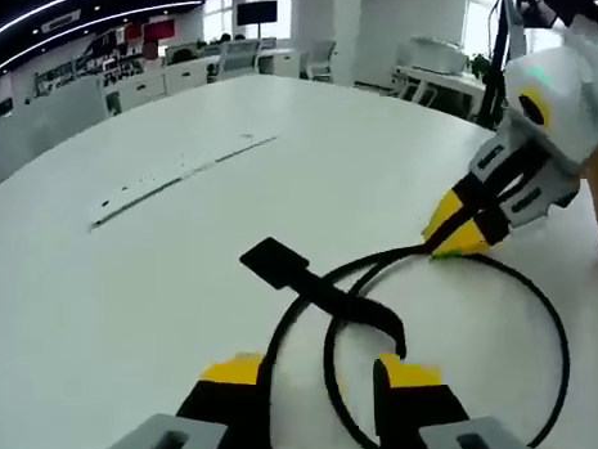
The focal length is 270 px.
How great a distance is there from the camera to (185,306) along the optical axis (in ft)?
0.56

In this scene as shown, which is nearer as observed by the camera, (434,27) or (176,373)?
(176,373)

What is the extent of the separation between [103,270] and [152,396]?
5.09 inches

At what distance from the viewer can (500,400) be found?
0.345 feet

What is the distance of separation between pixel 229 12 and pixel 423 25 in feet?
12.71

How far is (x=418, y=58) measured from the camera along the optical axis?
1.73 metres

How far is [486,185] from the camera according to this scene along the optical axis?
0.17 metres

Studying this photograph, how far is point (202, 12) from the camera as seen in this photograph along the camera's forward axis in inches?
175.98

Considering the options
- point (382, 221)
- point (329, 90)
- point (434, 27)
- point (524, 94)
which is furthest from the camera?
point (434, 27)

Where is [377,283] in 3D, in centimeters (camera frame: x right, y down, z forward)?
(5.6, 4.3, 18.7)

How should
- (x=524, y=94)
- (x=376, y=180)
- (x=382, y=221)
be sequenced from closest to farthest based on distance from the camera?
1. (x=524, y=94)
2. (x=382, y=221)
3. (x=376, y=180)

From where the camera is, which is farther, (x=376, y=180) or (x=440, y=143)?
(x=440, y=143)

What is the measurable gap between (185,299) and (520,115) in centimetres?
26.8

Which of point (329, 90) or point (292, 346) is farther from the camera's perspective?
point (329, 90)

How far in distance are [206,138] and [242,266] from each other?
0.29 meters

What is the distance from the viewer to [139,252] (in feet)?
0.70

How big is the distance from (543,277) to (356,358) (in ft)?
0.66

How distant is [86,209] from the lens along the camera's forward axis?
0.27 m

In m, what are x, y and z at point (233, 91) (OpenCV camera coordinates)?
(-0.192, -0.378, 0.698)

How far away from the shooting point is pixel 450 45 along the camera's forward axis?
1549 mm

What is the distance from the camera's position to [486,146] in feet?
0.56

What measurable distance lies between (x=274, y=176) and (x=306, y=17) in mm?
4289

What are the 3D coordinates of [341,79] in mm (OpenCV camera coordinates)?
(613, -2208, 3675)
